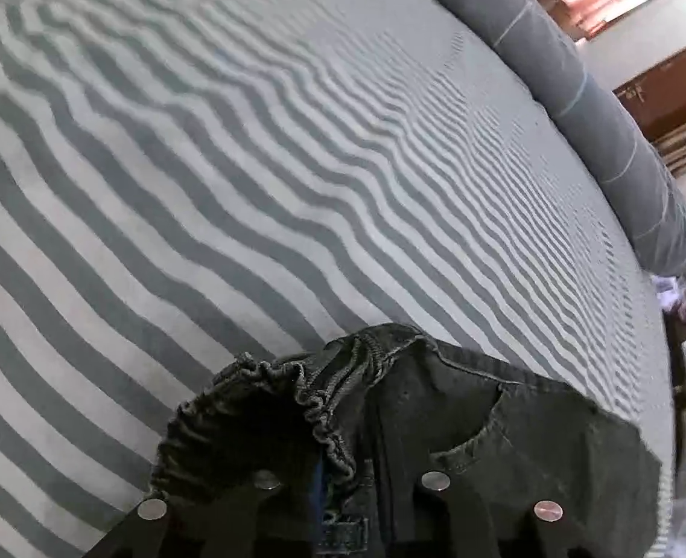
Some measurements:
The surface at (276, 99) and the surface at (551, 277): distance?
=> approximately 237 mm
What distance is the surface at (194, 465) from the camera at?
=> approximately 82 mm
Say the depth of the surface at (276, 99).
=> approximately 153 mm
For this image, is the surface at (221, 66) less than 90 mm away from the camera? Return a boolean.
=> false
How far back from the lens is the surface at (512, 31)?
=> approximately 492 mm
